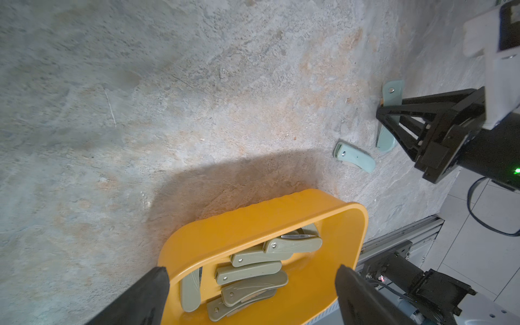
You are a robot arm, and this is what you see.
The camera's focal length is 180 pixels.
Lateral offset, tool tip to the yellow tray at x=203, y=244?
A. 39 mm left B. 39 mm right
Answer:
A. 39 mm left
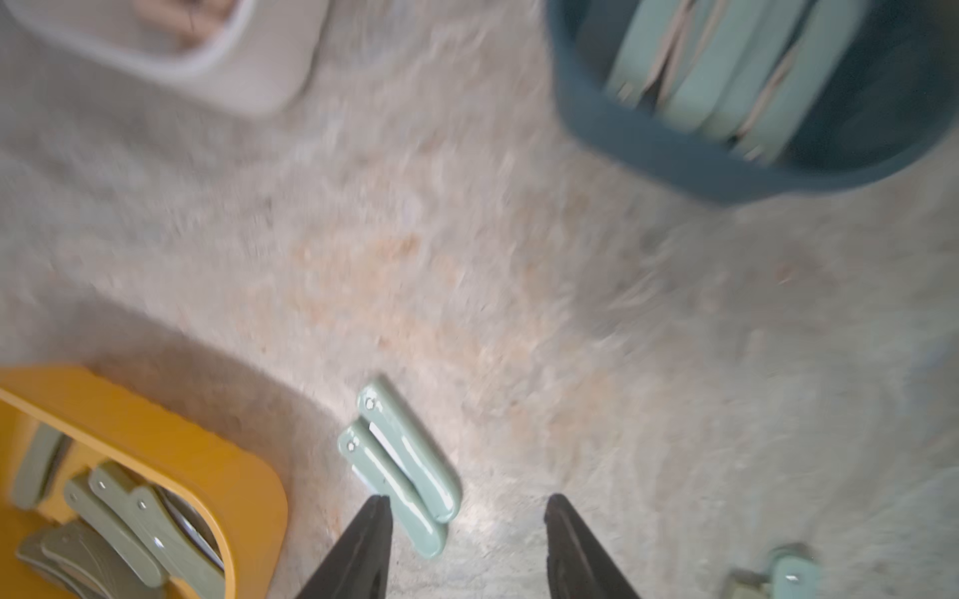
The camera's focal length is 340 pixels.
Lateral offset, tool tip to the stray olive knife at x=85, y=502?
A. 283 mm right B. 283 mm left
Answer:
B. 283 mm left
